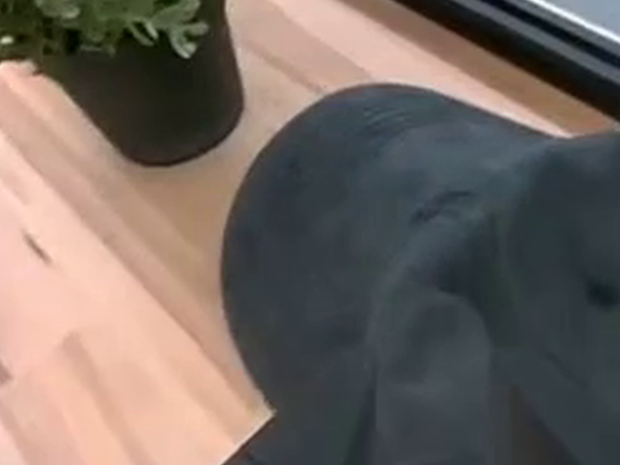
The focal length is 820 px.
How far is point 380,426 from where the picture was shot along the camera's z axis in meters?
0.224

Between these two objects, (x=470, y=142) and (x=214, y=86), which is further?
(x=214, y=86)

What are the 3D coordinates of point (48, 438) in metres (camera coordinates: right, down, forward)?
(-0.094, 0.075, 0.299)

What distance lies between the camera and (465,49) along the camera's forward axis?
14.73 inches

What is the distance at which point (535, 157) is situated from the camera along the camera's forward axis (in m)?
0.249

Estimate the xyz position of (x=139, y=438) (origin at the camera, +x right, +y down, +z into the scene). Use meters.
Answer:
(-0.060, 0.073, 0.290)

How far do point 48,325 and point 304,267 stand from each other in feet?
0.388

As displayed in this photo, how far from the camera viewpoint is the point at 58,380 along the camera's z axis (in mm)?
313

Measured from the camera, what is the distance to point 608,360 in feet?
0.841

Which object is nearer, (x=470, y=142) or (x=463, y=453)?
(x=463, y=453)

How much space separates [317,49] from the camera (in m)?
0.396

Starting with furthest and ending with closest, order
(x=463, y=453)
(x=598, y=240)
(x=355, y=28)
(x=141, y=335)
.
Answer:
(x=355, y=28) > (x=141, y=335) > (x=598, y=240) > (x=463, y=453)

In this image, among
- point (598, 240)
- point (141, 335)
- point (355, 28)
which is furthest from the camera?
point (355, 28)

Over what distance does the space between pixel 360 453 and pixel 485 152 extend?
7.97 inches

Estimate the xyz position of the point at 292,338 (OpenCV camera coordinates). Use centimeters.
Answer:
(-0.5, 3.6, 27.6)

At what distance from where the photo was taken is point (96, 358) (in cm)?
31.5

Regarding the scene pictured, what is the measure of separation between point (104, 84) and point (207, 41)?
0.043m

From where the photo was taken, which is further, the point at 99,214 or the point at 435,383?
the point at 99,214

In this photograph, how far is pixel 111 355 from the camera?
12.39 inches

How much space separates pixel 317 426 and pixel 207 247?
26.1cm

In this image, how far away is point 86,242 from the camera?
0.353 m

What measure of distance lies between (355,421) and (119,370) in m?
0.243

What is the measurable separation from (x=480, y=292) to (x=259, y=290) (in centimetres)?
8.1
